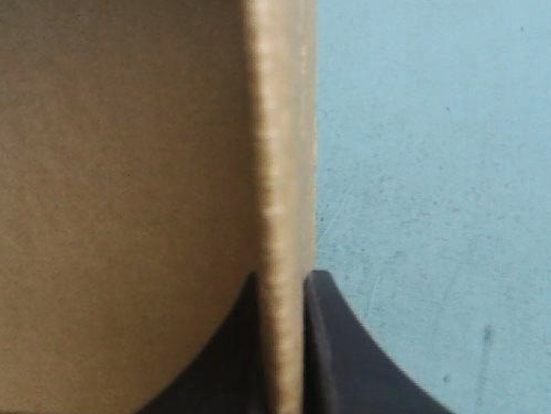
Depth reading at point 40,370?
From the lens, point 40,370 is about 18.7 cm away.
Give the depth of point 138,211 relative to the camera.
The estimated depth of point 138,211 from the camera is 16.8 cm.
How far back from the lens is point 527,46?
From the lens, point 527,46 is about 38.0 cm away.
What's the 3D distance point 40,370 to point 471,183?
distance from point 40,370 to point 471,183 is roughly 27.4 cm
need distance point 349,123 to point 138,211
The estimated distance from point 138,211 to point 349,123 is 22.0 cm.
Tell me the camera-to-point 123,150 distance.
Measured from the camera, point 123,150 is 16.3 cm away.
